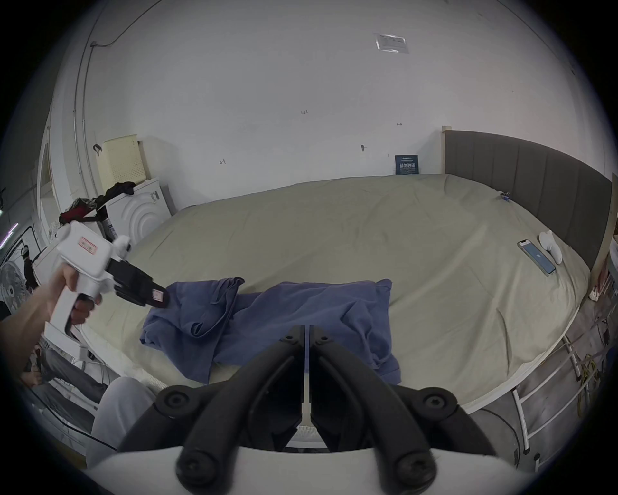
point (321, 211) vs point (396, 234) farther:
point (321, 211)
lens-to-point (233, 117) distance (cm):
95.7
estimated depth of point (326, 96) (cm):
87.4
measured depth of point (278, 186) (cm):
121.3
